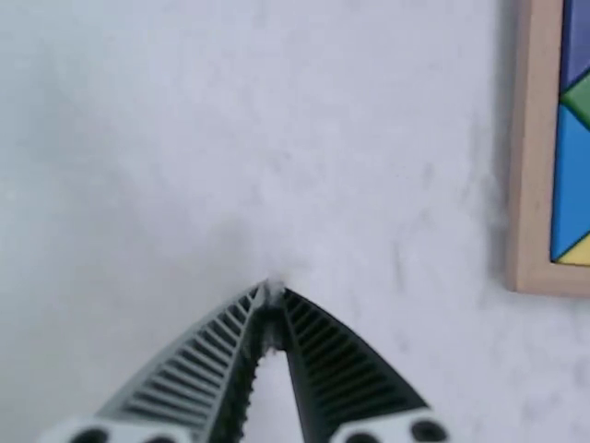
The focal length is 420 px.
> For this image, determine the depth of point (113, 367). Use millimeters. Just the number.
149
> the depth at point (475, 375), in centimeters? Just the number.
13.1
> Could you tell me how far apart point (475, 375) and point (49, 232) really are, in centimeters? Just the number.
15.6
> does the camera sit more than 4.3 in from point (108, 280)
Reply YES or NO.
YES
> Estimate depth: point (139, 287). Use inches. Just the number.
5.9
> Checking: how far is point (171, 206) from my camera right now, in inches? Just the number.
5.8
